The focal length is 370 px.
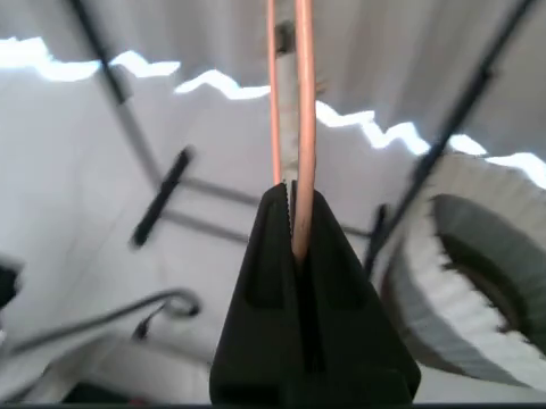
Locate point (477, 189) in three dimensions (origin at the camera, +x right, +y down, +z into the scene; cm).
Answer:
(48.7, -3.7, 89.5)

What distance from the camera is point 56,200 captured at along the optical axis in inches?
49.40

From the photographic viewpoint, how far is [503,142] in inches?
52.49

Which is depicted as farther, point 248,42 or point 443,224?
point 248,42

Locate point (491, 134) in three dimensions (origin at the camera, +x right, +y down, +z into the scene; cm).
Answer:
(77.3, -24.8, 132.3)

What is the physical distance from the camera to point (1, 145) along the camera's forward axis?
4.406 ft

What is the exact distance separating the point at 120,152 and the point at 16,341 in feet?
2.28

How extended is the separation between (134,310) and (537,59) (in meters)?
1.38

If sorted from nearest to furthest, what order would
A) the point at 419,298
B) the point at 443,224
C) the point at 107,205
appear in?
the point at 419,298 → the point at 443,224 → the point at 107,205

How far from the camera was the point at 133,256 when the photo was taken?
1176mm

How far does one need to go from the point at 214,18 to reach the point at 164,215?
0.70 meters

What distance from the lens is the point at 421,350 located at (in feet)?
3.11

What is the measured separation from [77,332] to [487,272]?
118.1cm

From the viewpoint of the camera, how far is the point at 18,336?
1.04 m

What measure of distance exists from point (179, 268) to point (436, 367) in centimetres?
78.4

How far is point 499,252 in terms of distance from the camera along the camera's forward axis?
0.98 meters

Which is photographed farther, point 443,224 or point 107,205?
point 107,205

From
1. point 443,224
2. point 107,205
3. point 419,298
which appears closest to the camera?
point 419,298

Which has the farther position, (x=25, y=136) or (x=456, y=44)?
(x=25, y=136)

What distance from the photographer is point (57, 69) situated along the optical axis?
150.2cm

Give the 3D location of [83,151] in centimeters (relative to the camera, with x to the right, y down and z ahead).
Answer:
(-70.7, -19.8, 134.2)

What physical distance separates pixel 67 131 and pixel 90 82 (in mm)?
245

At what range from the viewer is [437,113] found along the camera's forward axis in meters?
1.27
